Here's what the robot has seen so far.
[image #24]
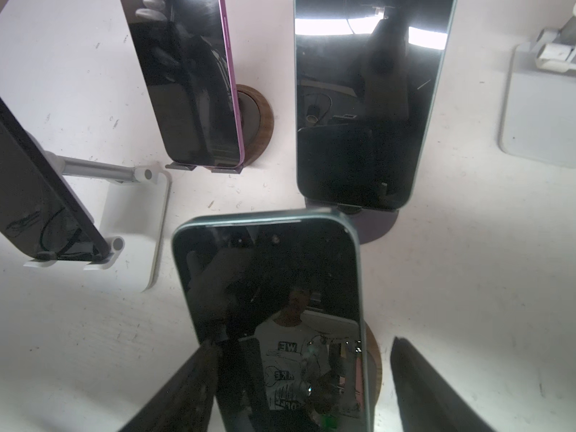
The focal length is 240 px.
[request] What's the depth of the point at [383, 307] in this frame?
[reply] approximately 0.19 m
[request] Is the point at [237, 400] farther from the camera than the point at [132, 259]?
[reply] no
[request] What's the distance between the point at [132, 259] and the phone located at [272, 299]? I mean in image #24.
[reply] approximately 0.21 m
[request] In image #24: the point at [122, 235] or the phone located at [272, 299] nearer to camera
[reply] the phone located at [272, 299]
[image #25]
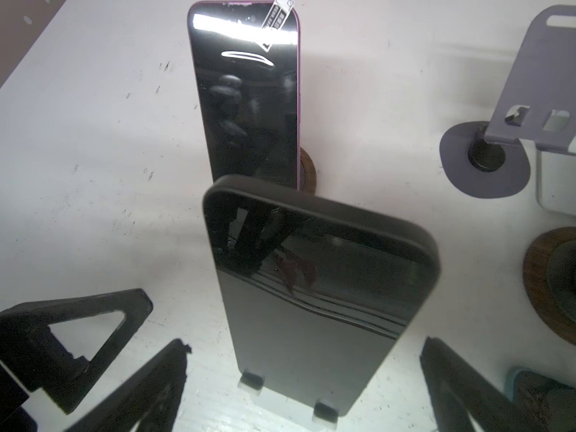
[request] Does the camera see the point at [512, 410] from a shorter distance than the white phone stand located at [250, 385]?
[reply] yes
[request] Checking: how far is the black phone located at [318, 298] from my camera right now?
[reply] approximately 0.08 m
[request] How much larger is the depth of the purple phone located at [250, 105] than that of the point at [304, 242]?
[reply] approximately 0.10 m
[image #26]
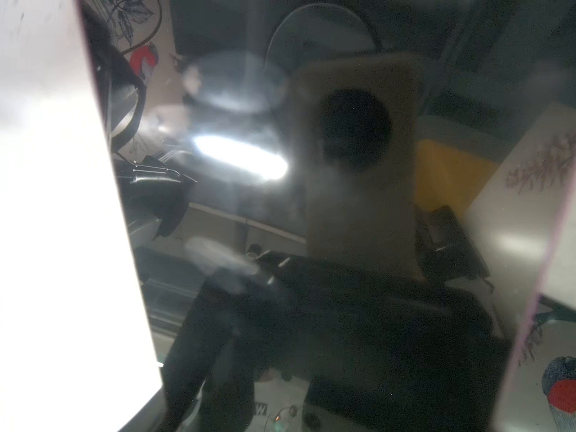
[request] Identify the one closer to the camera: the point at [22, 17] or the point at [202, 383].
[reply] the point at [202, 383]
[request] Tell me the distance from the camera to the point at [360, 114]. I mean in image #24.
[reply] approximately 0.13 m
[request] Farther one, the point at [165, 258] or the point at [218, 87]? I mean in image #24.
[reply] the point at [165, 258]
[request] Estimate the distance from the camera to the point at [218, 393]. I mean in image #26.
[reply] approximately 0.07 m
